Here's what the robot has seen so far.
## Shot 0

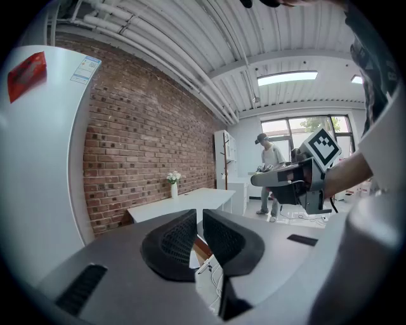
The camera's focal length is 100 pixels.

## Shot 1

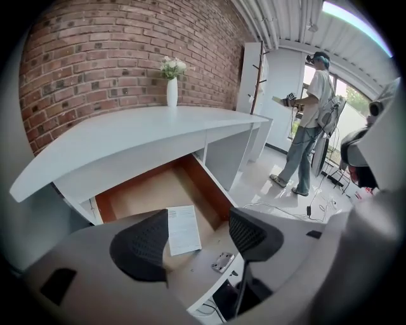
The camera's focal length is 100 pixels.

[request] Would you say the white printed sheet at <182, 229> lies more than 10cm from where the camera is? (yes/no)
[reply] Yes.
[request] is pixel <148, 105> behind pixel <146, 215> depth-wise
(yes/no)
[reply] Yes.
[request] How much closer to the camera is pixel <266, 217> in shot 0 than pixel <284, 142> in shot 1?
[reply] 44cm.
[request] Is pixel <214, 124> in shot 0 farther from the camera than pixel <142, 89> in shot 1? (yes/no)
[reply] Yes.
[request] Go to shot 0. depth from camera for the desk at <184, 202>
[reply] Roughly 95cm.
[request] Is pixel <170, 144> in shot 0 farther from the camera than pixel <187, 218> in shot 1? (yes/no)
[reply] Yes.
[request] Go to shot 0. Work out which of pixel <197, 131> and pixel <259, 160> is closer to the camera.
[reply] Pixel <197, 131>.
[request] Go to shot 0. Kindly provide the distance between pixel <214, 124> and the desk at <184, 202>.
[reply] Roughly 205cm.
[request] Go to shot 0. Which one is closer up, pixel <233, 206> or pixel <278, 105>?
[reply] Pixel <233, 206>.
